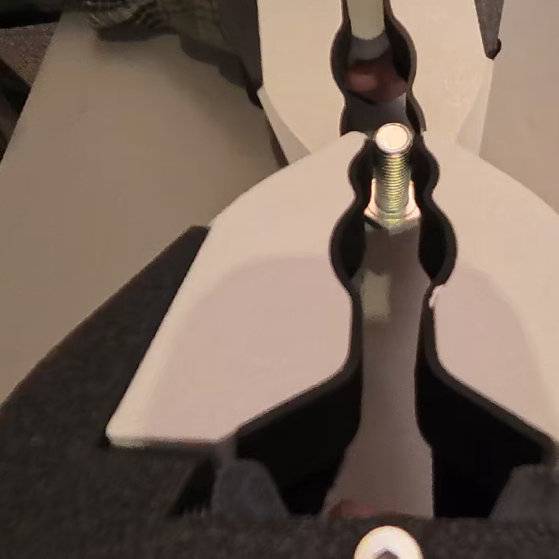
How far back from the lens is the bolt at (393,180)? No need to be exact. Looks like 0.13 metres.
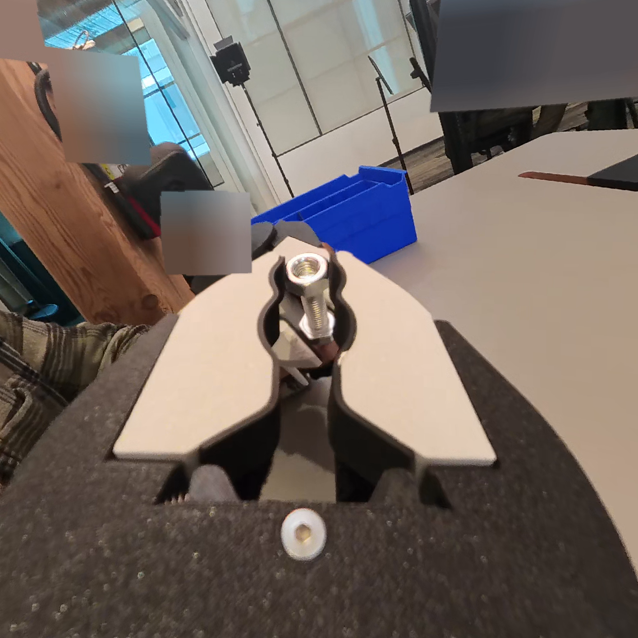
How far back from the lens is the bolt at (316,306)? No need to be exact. Looks like 0.15 metres.
